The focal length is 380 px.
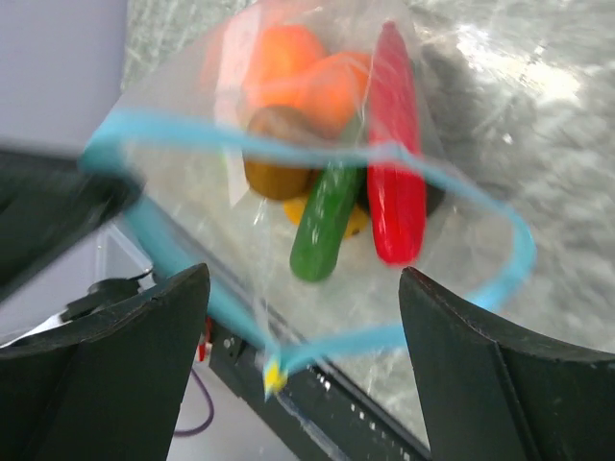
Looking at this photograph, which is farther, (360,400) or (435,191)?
(360,400)

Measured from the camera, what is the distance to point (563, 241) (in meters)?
0.238

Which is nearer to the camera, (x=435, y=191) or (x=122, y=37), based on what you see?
(x=435, y=191)

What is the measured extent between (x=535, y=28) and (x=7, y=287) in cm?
29.4

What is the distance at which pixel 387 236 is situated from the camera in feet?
0.676

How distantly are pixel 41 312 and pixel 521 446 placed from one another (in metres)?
0.811

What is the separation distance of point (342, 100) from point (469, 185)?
0.359ft

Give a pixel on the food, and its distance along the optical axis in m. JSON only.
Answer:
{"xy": [323, 96], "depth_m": 0.248}

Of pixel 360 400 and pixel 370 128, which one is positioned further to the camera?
pixel 360 400

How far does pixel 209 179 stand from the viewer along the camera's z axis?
45.3 cm

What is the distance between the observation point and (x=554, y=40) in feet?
0.732

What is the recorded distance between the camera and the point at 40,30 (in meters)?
0.471

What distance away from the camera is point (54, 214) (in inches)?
4.73

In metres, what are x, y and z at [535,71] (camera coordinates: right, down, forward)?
(0.137, -0.097, 0.232)

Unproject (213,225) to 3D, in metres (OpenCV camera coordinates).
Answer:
(-0.123, -0.004, 0.460)

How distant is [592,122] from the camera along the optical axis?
0.219 m

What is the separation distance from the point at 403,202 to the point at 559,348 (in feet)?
0.452

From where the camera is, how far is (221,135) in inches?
4.97

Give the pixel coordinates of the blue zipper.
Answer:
(286, 150)
